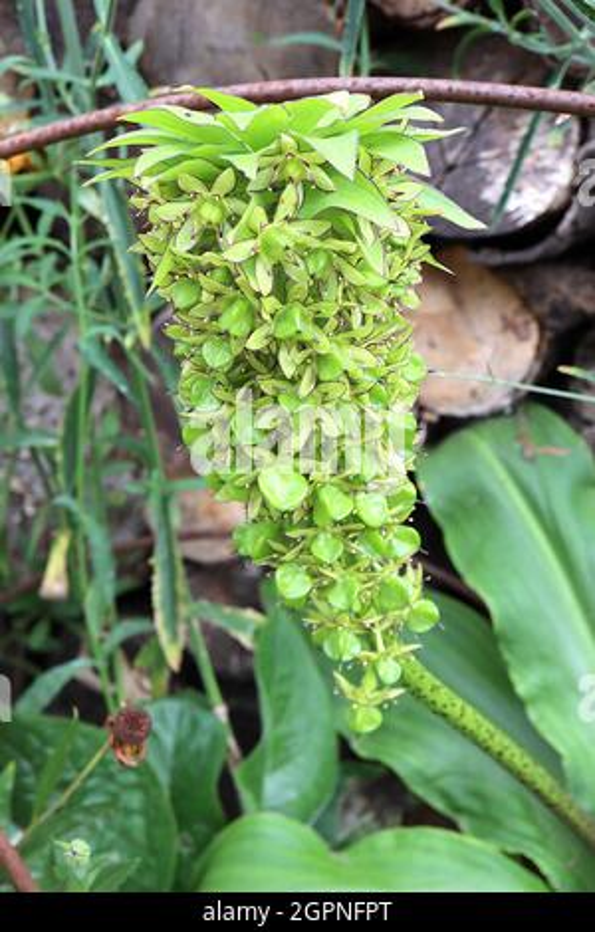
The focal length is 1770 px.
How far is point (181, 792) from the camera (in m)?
0.873
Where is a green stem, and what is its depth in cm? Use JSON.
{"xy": [213, 691], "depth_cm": 88.5}
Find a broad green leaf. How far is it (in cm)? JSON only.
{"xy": [354, 865], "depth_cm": 77.9}
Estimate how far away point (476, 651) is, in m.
0.898
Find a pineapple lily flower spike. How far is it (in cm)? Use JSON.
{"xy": [302, 346], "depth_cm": 55.9}
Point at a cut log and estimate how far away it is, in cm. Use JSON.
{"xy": [473, 338], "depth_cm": 93.1}
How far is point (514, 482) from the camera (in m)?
0.909
